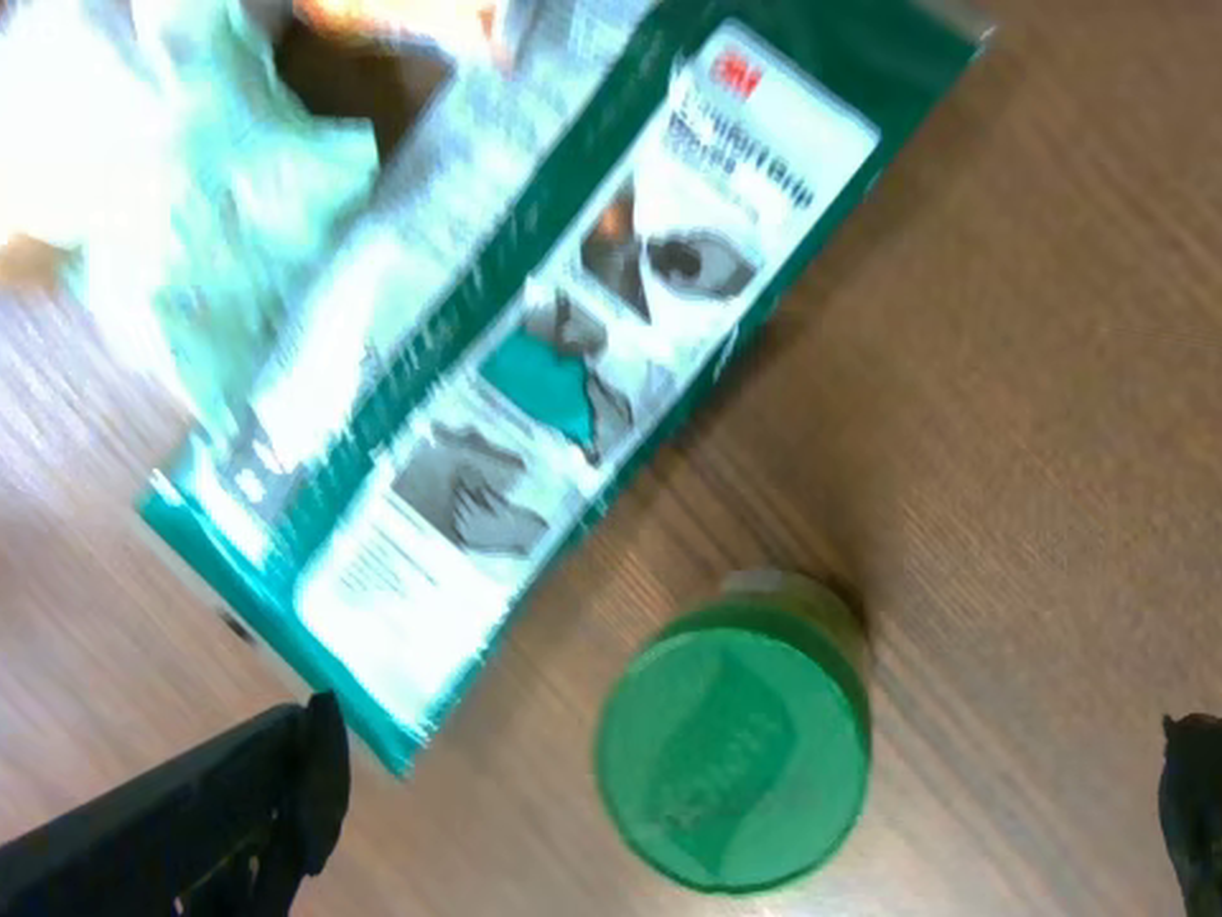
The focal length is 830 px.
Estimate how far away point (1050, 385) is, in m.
0.257
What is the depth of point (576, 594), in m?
0.282
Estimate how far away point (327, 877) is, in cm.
30.1
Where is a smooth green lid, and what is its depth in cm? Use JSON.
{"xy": [731, 752], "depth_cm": 18.4}
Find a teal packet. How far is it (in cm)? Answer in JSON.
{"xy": [426, 459], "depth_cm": 26.5}
